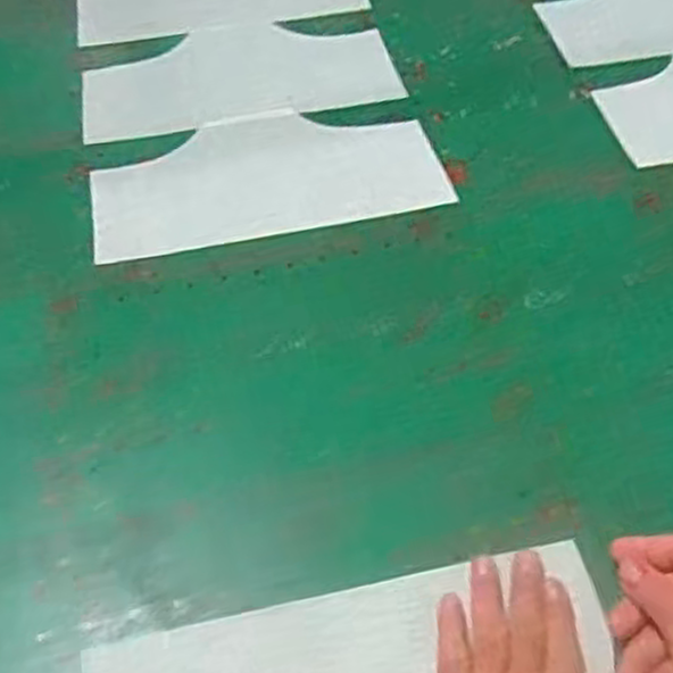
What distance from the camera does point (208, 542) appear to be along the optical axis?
61.3 cm

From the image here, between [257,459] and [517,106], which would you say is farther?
[517,106]

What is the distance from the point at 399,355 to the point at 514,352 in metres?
0.10

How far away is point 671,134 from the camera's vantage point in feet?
2.81

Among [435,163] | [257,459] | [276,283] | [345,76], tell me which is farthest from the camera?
[345,76]

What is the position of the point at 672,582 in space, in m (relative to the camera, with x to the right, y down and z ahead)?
(0.203, 0.149, 0.523)

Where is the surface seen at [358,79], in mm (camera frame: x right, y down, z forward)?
(24, -280, 927)

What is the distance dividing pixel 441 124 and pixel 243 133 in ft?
0.66

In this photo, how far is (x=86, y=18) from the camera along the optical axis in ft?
3.29

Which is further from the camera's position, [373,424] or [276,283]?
[276,283]

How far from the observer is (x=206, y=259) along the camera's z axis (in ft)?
2.53

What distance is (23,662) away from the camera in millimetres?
559

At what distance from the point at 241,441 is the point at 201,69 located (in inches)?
18.23

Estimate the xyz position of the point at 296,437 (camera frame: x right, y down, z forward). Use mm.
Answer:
(-31, 77, 664)

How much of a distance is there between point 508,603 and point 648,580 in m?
0.09

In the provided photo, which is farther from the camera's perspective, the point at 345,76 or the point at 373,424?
the point at 345,76

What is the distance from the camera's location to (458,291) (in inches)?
29.15

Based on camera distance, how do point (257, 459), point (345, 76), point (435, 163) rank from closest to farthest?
point (257, 459) < point (435, 163) < point (345, 76)

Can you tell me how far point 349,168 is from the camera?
0.83 m

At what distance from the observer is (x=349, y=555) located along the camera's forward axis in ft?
1.97

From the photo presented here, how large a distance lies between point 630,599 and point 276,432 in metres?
0.28

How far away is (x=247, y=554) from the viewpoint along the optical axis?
0.60 m

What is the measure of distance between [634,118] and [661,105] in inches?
1.65
